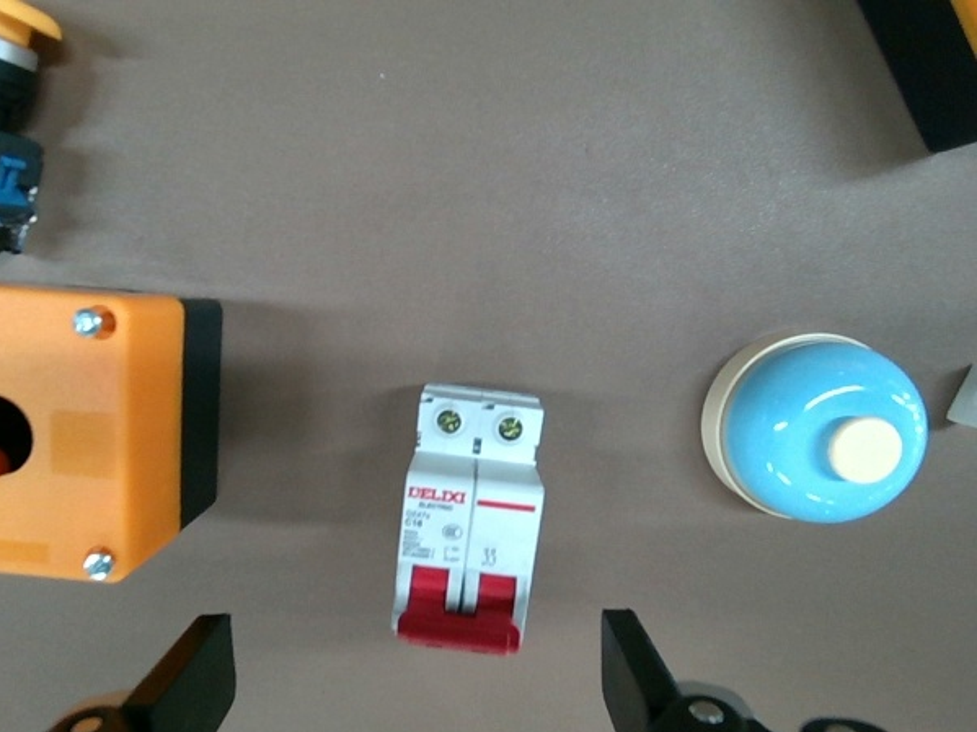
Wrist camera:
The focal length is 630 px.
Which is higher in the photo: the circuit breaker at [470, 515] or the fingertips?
The circuit breaker at [470, 515] is higher in the photo.

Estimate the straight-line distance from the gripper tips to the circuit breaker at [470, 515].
Measured at the fingertips, my distance to the circuit breaker at [470, 515] is 3.2 cm.

